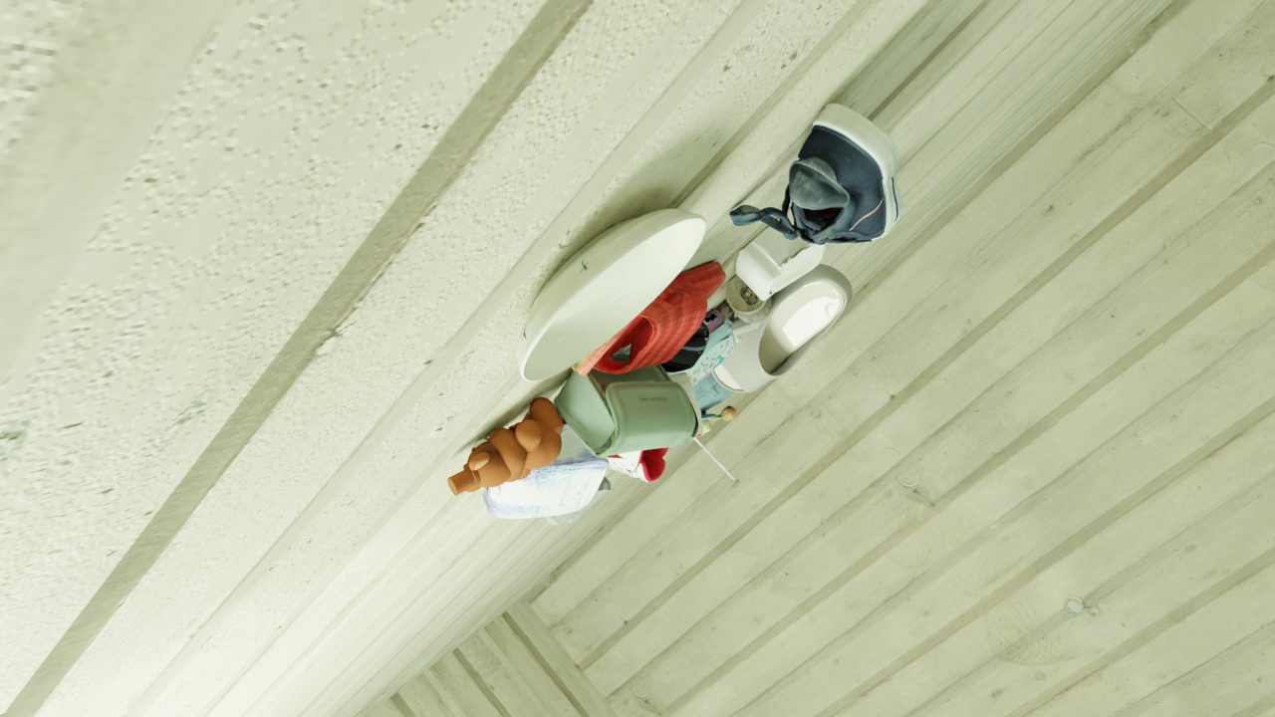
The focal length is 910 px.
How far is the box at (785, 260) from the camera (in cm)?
108.6
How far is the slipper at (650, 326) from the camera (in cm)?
93.1
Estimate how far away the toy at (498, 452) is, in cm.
90.7
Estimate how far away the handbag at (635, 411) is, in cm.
94.3
